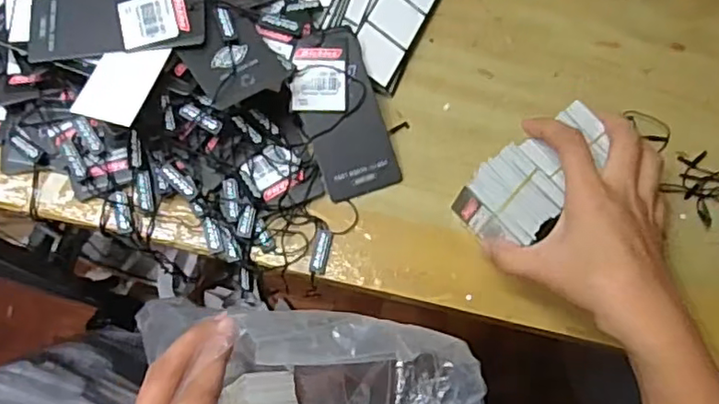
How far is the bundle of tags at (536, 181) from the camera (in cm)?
38.3
